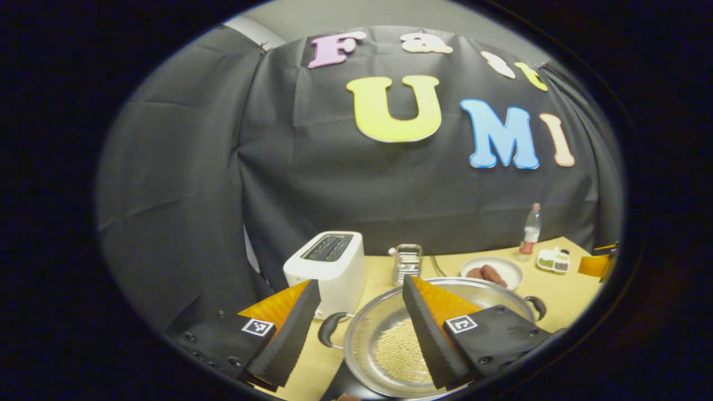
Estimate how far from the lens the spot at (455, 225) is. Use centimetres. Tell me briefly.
55.4 centimeters, roughly.
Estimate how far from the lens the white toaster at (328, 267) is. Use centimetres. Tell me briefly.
28.6 centimeters, roughly.
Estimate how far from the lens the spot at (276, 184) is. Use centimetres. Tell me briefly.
64.5 centimeters, roughly.
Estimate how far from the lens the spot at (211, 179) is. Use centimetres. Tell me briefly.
48.4 centimeters, roughly.
